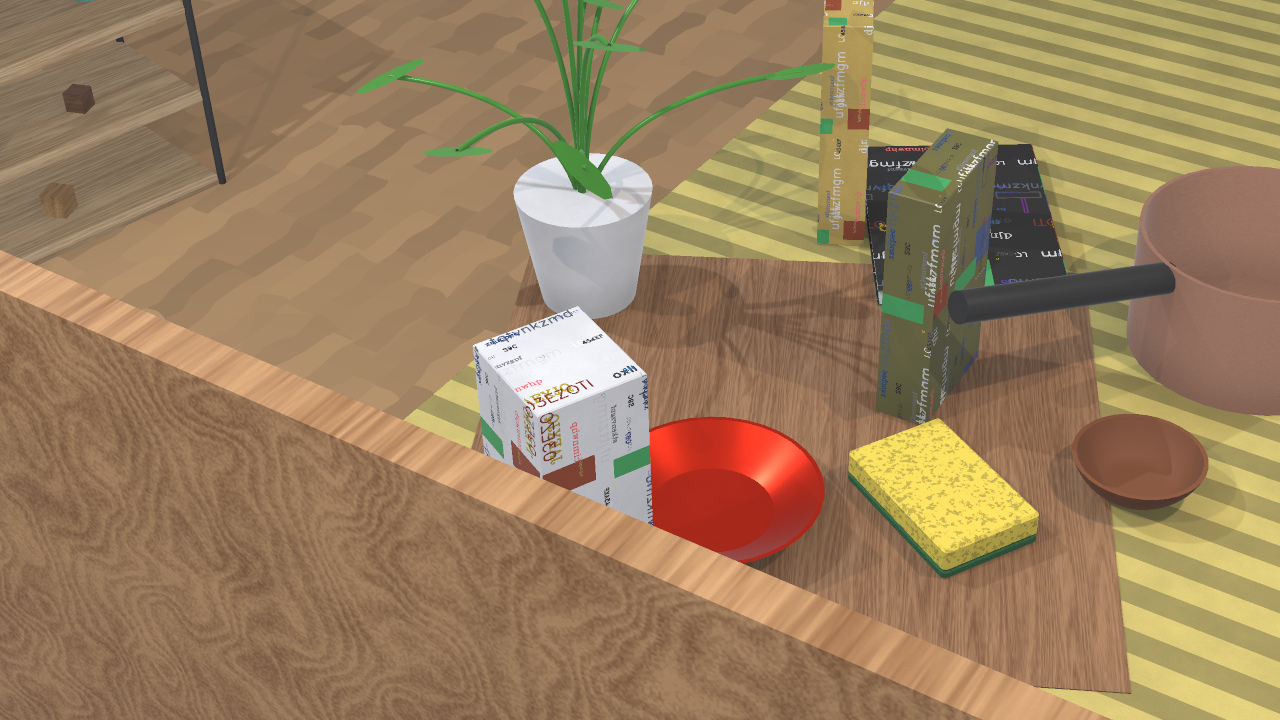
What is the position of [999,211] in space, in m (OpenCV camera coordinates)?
(0.279, -0.115, 1.448)

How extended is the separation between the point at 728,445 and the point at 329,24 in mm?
2132

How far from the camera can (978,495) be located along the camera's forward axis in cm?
117.2

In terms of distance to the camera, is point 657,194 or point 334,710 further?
point 657,194

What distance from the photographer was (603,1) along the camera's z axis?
1.288m

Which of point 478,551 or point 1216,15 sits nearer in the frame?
point 478,551

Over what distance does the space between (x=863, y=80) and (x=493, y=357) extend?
46.6 centimetres

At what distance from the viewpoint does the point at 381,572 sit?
0.696 meters

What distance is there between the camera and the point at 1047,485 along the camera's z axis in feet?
3.983

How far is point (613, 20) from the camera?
3165 millimetres

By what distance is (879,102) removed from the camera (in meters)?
1.618

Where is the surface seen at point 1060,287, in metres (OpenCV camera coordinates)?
(0.271, -0.047, 1.202)

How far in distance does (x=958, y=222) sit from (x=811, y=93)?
466 mm

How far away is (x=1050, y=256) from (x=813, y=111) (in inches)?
11.72

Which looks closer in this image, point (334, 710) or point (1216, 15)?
point (334, 710)

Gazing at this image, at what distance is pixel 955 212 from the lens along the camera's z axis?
1184mm

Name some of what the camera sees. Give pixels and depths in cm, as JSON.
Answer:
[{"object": "bowl", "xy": [1139, 460], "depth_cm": 122.4}, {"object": "box", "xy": [931, 270], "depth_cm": 118.9}]

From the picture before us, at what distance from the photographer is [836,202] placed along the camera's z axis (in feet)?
4.662
